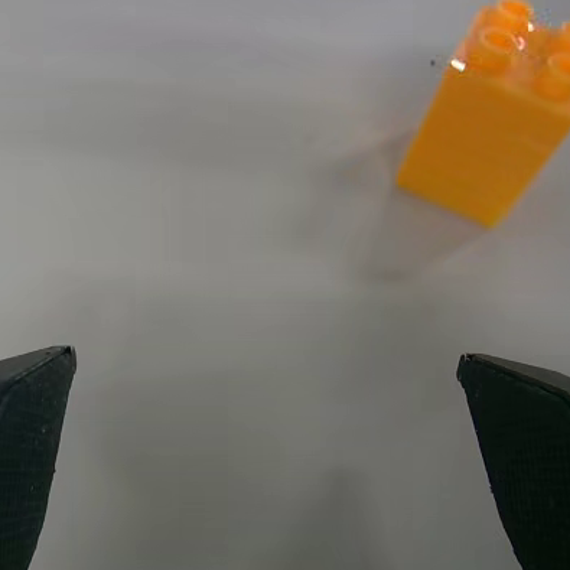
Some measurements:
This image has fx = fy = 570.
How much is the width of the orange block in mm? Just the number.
30
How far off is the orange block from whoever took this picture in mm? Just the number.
122
